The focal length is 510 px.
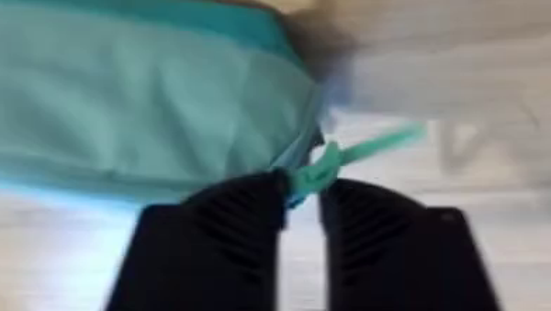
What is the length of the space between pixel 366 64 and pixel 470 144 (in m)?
0.070

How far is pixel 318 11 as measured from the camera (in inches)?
9.16

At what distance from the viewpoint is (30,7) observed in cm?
23.4

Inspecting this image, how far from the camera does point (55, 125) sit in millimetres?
216

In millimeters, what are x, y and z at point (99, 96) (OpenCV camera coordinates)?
(-74, -25, 220)

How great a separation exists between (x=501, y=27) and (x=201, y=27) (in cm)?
13.3

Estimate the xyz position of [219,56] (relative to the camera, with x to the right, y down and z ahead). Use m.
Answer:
(-0.024, -0.043, 0.226)

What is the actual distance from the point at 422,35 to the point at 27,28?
176 millimetres

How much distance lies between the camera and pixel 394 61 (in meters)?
0.241

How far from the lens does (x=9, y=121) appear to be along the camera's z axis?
0.694 ft

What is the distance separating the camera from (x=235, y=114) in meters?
0.217

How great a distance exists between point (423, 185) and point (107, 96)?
0.172 metres

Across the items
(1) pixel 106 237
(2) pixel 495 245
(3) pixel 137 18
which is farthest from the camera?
(1) pixel 106 237

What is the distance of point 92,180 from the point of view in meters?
0.214

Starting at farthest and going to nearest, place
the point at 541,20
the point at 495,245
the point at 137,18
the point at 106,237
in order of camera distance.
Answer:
the point at 106,237, the point at 495,245, the point at 137,18, the point at 541,20

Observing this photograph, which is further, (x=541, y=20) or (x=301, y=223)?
(x=301, y=223)

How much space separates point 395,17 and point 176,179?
11.9 centimetres

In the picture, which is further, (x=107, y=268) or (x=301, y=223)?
(x=107, y=268)

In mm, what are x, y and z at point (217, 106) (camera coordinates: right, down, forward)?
(-25, -21, 219)

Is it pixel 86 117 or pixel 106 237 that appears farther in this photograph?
pixel 106 237

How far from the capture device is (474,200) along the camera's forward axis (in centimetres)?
28.4

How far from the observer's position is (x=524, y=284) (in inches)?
12.46
